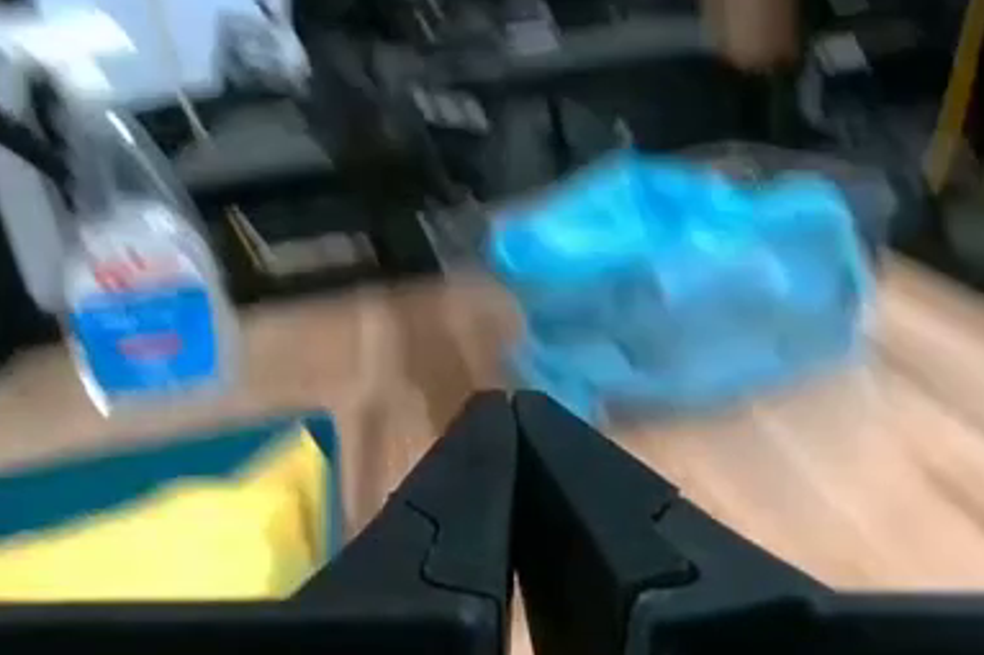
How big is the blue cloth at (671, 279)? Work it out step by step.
Actual span ≈ 19.7 cm
Endpoints: (523, 311), (860, 240)
Span in the image = √((860 - 523)² + (311 - 240)²) = 344 px
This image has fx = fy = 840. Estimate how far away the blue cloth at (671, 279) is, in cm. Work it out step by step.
Distance = focal length · actual span / span in the image = 840 · 19.7 / 344 = 48.1 cm
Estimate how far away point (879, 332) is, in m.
0.527
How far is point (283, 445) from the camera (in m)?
0.389
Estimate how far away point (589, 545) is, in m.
0.069
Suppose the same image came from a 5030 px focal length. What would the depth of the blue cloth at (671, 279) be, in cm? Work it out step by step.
Distance = focal length · actual span / span in the image = 5030 · 19.7 / 344 = 288.1 cm
